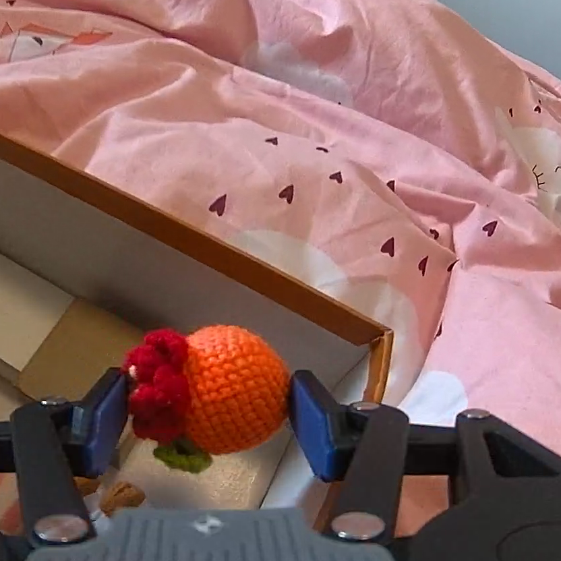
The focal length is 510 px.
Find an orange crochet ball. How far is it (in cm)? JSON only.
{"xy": [237, 374], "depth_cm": 13.0}
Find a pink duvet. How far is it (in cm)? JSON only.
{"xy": [555, 274], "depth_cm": 34.6}
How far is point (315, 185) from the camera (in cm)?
34.7
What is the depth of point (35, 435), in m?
0.081
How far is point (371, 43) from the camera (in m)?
0.482
